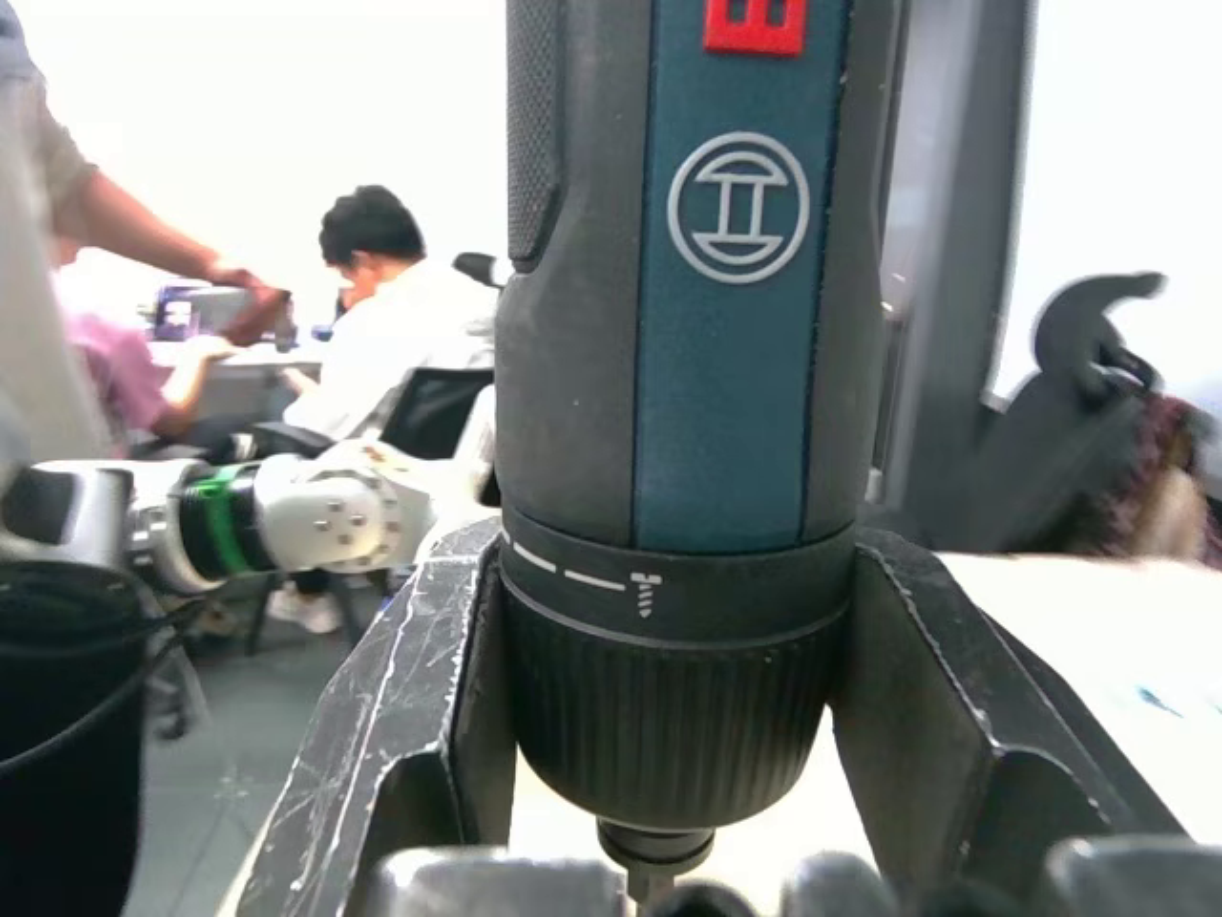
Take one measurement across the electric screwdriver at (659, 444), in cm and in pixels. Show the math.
True span ≈ 3.6 cm
Edge pixels: (499, 439), (869, 452)
Apparent span = √((869 - 499)² + (452 - 439)²) = 370 px
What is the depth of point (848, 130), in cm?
6.4
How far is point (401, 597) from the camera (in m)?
0.07
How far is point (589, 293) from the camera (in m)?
0.07
